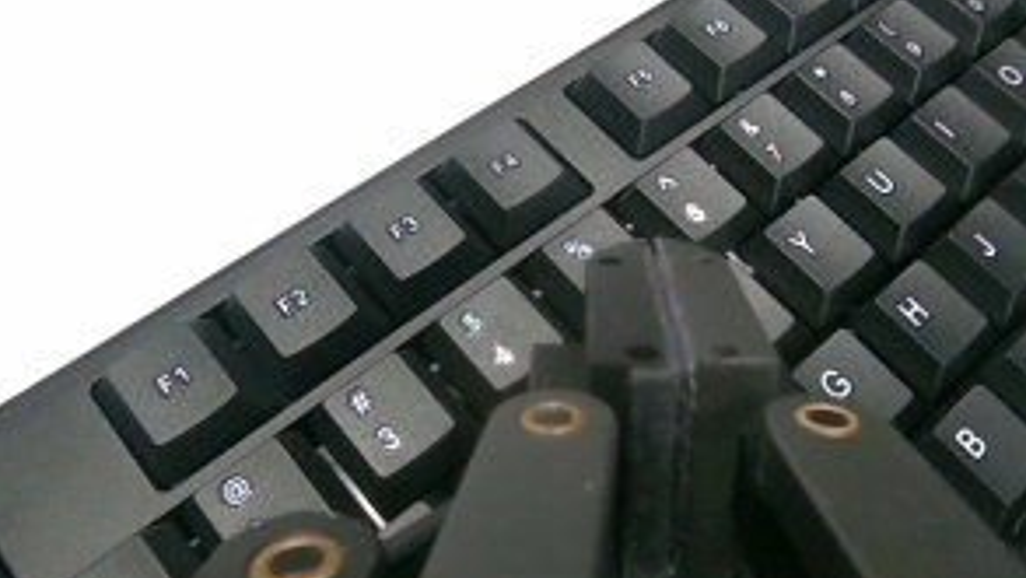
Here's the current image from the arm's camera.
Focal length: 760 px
Which side edge of the frame is the keyboard near column 912, row 201 farthest from: right or left?
Options: left | right
Answer: left
If the centre marker had to be moved to sit on the keyboard near column 912, row 201, should the marker go right or left?
Options: right | left
Answer: right
